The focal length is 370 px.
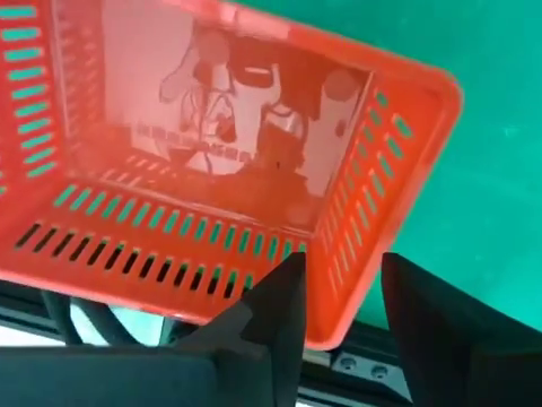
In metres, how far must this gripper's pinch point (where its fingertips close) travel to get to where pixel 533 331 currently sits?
0.056

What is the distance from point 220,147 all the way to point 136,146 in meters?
0.039

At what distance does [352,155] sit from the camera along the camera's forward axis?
0.150 meters

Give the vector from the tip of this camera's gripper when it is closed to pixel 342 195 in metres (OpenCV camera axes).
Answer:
(0.009, -0.024, 0.045)

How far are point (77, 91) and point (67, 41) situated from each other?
19 millimetres

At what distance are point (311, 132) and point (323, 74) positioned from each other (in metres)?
0.024

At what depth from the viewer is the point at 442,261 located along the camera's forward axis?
0.616 ft

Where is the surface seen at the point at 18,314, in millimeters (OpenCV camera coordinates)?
(-153, 68, 239)

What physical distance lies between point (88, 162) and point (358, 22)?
13.3 cm

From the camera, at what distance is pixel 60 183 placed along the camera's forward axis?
17.1 cm

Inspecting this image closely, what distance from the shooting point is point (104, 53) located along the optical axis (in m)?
0.152

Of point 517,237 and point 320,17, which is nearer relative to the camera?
point 320,17

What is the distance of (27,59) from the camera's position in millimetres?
144

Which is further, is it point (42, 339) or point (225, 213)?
point (42, 339)

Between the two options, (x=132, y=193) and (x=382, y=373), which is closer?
(x=132, y=193)

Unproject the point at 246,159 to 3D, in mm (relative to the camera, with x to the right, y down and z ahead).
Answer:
(-10, -19, 166)

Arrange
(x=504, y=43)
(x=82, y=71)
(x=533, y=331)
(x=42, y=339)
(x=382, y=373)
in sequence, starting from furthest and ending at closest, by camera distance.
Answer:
(x=42, y=339) → (x=382, y=373) → (x=82, y=71) → (x=504, y=43) → (x=533, y=331)

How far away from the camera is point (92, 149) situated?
6.89 inches

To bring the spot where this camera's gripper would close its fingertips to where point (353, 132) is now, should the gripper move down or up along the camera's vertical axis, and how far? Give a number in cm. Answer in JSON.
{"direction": "up", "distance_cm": 4.9}

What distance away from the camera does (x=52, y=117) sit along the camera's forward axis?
0.161 m

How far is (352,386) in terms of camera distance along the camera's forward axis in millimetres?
240

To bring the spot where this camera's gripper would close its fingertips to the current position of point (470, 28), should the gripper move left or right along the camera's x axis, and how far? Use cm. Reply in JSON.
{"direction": "right", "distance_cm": 5.1}

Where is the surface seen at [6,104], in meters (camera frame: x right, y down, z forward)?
(-0.094, -0.035, 0.140)

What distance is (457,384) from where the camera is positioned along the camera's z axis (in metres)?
0.058

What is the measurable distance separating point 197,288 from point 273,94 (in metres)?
0.084

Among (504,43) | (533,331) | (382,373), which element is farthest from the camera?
(382,373)

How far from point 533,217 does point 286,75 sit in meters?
0.136
